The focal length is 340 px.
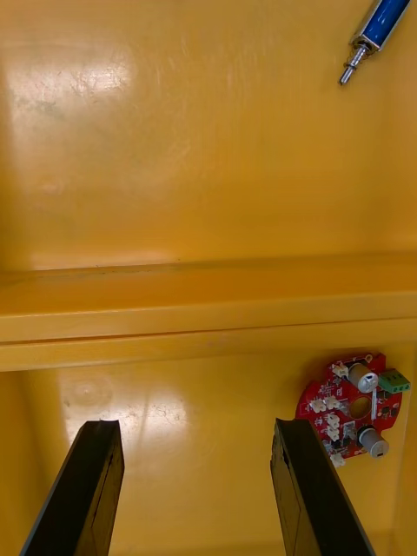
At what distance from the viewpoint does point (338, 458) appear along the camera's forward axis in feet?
0.87

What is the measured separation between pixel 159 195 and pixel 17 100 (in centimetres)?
10.0

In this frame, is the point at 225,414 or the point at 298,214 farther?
the point at 225,414

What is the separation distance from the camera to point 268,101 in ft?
0.68

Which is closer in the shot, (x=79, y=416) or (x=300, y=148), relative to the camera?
(x=300, y=148)

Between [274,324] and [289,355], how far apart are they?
89 mm

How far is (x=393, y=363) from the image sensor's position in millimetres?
263

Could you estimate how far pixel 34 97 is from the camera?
0.659ft

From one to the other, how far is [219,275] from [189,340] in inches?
1.98

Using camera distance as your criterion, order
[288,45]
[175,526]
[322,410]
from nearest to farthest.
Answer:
1. [288,45]
2. [322,410]
3. [175,526]

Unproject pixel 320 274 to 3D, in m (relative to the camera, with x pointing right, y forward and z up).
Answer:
(0.072, 0.203, -0.003)

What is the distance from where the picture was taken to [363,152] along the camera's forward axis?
21.7 cm

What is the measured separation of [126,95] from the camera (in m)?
0.20

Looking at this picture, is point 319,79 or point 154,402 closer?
point 319,79

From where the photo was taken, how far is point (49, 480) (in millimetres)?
275

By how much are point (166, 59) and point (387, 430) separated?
320 mm

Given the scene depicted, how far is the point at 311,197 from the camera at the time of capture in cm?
22.4

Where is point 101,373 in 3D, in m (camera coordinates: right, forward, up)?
(-0.073, 0.252, -0.077)

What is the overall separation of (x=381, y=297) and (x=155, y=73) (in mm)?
179

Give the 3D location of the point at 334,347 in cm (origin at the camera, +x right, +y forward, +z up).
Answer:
(7.2, 18.3, -4.2)

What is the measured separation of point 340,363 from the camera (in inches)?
9.70

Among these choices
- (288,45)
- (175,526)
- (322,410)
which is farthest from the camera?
(175,526)

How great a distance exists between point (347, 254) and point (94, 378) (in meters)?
0.20
